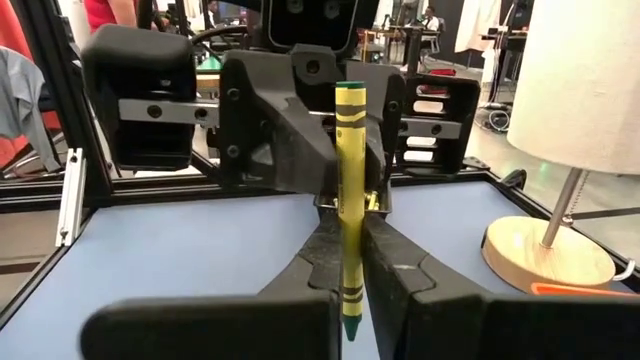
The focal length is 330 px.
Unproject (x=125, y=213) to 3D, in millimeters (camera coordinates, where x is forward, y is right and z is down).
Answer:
(541, -322, 56)

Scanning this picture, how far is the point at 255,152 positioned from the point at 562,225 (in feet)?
1.631

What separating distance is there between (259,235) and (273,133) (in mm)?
383

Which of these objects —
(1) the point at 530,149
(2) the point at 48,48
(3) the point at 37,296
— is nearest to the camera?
(1) the point at 530,149

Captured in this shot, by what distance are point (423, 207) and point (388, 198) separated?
118 mm

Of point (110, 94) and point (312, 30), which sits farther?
point (312, 30)

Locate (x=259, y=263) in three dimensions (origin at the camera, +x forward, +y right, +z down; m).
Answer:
(0.433, -0.079, 0.111)

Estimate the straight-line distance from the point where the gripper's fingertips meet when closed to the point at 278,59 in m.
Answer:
0.079

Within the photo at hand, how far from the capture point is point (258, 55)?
0.441ft

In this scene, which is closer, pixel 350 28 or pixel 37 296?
pixel 350 28

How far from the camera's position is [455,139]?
18.5 cm

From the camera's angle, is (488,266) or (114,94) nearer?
(114,94)

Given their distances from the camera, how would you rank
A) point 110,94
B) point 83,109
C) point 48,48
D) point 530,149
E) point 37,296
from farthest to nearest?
point 83,109 → point 48,48 → point 37,296 → point 530,149 → point 110,94

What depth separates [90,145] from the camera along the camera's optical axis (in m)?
0.517

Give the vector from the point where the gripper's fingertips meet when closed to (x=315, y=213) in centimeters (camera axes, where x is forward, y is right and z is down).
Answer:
(44.1, -1.6, 3.8)

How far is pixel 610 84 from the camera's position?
10.91 inches

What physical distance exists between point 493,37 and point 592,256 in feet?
14.685

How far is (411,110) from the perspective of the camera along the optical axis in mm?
183

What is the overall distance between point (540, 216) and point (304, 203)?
1.293ft

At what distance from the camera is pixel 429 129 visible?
17.7 cm

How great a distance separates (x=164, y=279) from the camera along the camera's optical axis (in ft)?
1.328

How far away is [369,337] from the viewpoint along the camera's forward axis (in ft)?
1.091

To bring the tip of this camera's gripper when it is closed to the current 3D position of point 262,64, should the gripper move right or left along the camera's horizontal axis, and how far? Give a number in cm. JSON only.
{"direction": "left", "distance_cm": 3.4}

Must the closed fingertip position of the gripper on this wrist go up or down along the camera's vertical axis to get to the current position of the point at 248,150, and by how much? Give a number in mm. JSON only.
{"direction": "up", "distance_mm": 31}

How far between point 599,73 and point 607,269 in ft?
0.803

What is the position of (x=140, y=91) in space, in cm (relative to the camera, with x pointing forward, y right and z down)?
(14.9, -8.2, -4.1)

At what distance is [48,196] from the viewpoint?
58.4 cm
